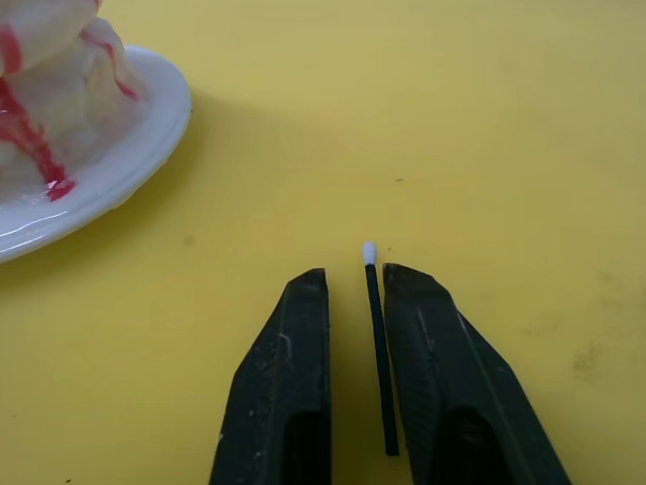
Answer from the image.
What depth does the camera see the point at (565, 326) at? 9.8cm
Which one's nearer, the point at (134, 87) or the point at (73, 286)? the point at (73, 286)
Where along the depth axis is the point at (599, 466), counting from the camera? 7.7cm
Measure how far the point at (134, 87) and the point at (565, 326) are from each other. 14.0cm
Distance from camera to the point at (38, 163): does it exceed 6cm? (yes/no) yes
